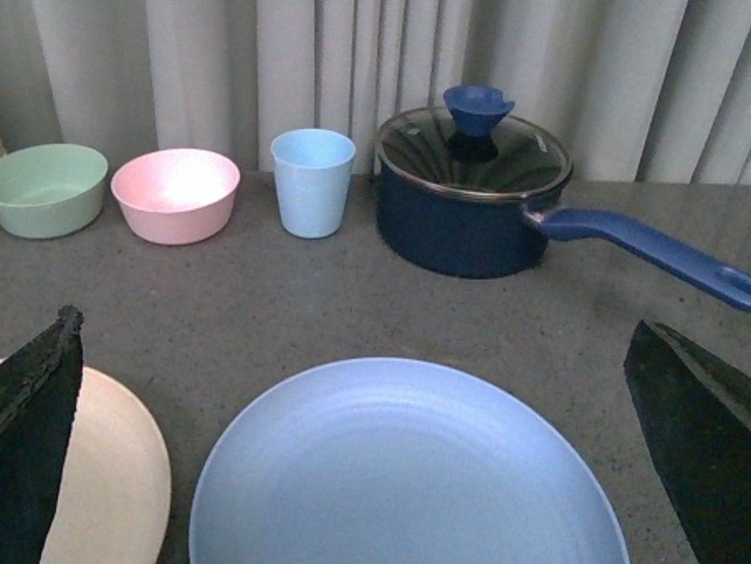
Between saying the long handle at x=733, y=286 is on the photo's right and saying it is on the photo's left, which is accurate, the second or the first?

The first

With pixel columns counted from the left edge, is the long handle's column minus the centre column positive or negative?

Positive

